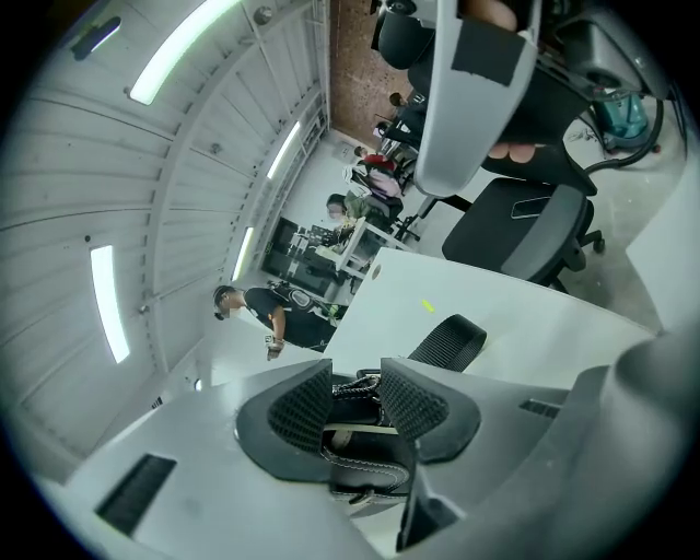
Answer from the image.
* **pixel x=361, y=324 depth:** 48 centimeters
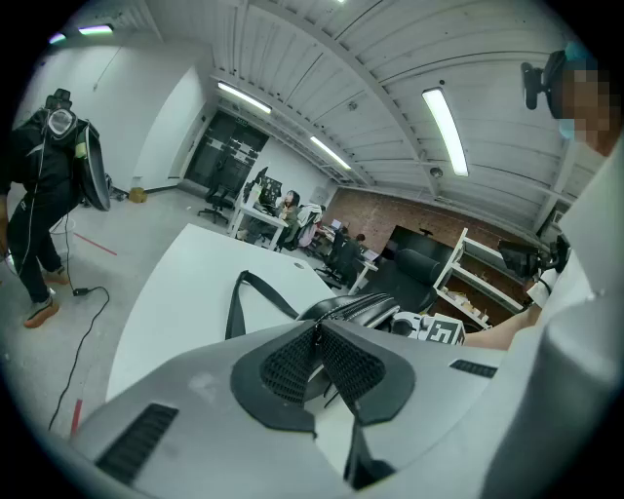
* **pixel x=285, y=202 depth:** 208 centimeters
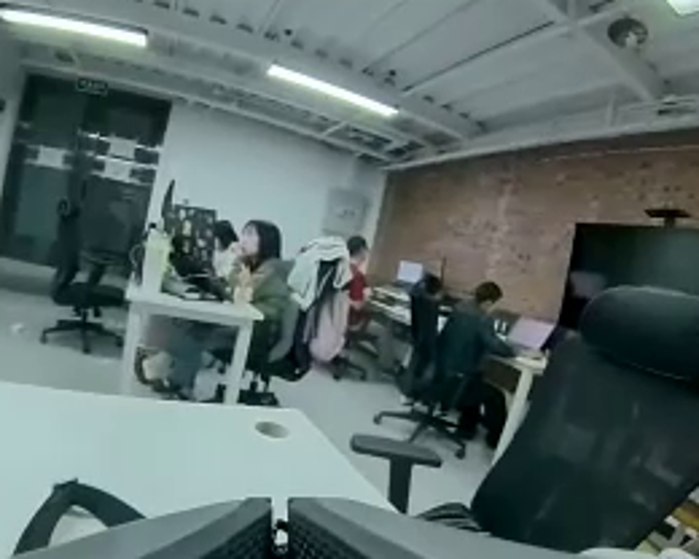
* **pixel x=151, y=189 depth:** 433 centimeters
